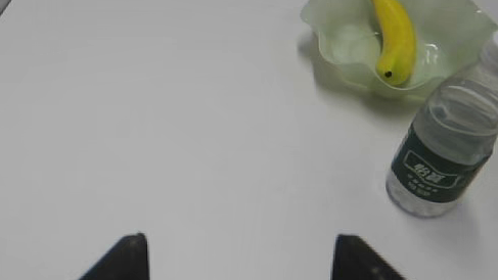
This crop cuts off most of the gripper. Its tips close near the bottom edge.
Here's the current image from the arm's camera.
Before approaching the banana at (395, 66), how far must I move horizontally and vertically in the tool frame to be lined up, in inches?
Right 6.1 inches and down 1.5 inches
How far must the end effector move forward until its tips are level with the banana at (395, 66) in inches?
Approximately 14.6 inches
